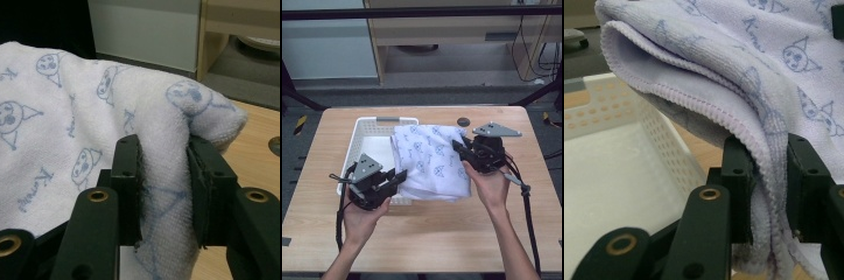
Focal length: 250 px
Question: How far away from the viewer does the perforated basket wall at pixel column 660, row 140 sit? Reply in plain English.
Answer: The depth is 32.8 cm.

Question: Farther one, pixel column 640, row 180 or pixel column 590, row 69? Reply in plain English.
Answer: Pixel column 590, row 69, it's more distant.

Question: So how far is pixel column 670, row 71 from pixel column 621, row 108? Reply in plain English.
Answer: The distance is about 29.8 cm.

